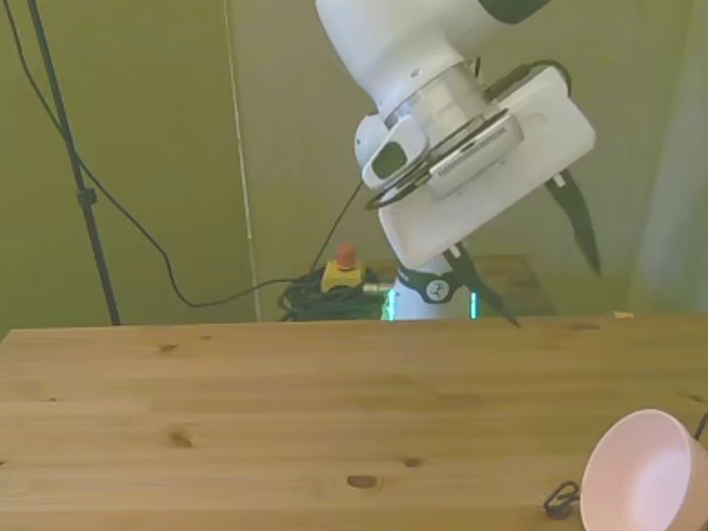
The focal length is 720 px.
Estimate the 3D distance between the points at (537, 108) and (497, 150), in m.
0.05
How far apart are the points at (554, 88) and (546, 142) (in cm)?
4.4
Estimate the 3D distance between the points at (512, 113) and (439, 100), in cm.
6.8
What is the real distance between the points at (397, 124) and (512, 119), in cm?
9.9
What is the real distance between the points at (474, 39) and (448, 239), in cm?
18.1
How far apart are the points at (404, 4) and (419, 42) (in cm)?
3.2
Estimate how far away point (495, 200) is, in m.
0.64
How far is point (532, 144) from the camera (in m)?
0.63
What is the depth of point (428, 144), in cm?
61.7
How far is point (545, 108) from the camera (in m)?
0.62
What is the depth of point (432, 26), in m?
0.61
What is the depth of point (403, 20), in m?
0.59
